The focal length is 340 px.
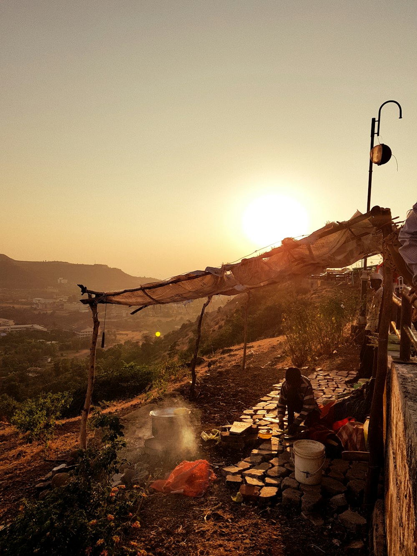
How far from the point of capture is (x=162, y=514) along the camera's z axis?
472 centimetres

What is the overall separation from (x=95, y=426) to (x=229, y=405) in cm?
448

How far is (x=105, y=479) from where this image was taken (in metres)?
4.94

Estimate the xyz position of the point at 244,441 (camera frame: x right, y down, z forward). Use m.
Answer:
(0.69, 3.09, 6.52)

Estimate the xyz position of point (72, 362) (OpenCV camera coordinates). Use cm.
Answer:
(-1444, 900, 3656)

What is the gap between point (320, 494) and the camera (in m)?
4.54

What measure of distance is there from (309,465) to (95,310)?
480 cm

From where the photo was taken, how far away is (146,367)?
61.2ft

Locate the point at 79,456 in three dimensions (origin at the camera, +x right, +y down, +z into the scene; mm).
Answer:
(-1690, 2339, 4516)

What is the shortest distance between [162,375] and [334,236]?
11725 mm

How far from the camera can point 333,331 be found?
13070 millimetres

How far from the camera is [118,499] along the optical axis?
4531 millimetres

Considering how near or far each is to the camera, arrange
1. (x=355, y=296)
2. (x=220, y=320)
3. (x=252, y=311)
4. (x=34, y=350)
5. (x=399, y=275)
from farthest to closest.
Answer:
(x=34, y=350) → (x=220, y=320) → (x=252, y=311) → (x=355, y=296) → (x=399, y=275)

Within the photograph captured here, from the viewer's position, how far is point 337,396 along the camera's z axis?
7875 mm

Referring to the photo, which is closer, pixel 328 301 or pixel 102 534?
pixel 102 534

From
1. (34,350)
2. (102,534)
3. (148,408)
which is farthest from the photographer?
(34,350)

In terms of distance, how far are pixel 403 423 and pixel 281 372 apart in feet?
35.1

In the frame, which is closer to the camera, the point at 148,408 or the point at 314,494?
the point at 314,494

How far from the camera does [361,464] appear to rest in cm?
527

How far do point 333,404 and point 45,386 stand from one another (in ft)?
86.4

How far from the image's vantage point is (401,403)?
1996 mm

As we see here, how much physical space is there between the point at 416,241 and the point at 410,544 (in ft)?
4.21

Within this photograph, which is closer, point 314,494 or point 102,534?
point 102,534
